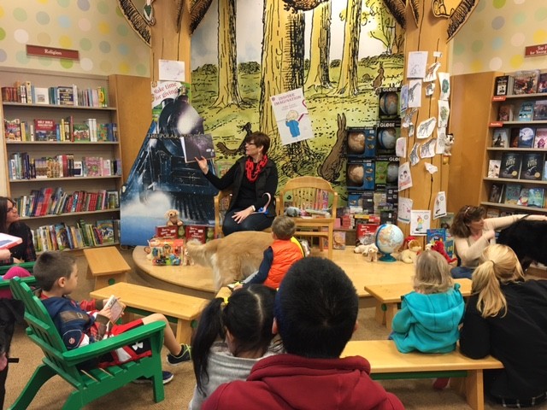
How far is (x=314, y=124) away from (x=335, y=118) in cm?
28

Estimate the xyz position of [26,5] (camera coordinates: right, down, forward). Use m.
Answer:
(-2.85, -2.31, 5.03)

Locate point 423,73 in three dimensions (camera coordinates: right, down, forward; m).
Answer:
(1.60, -1.40, 4.63)

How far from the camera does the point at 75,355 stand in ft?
6.40

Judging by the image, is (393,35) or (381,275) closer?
(381,275)

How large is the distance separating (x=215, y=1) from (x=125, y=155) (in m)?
2.32

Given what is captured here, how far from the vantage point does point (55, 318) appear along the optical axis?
2.08 m

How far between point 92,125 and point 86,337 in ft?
13.1

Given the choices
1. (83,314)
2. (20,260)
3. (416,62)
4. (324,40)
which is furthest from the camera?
(324,40)

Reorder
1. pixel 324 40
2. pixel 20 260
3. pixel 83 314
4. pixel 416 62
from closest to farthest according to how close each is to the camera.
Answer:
1. pixel 83 314
2. pixel 20 260
3. pixel 416 62
4. pixel 324 40

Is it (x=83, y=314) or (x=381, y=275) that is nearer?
(x=83, y=314)

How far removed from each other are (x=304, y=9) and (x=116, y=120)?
278 cm

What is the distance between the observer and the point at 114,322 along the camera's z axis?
7.59ft

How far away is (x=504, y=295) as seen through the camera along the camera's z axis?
7.43 feet

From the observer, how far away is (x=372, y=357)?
2.27m

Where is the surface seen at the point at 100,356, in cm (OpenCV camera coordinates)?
(-89, 78, 224)

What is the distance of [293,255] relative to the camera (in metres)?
3.06

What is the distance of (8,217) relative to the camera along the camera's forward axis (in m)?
3.47

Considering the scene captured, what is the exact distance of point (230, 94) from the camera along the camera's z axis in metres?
5.70

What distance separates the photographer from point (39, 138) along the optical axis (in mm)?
5102

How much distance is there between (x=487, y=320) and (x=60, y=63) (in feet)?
17.5

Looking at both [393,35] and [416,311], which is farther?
[393,35]

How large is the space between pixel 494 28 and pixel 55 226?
5.87 m
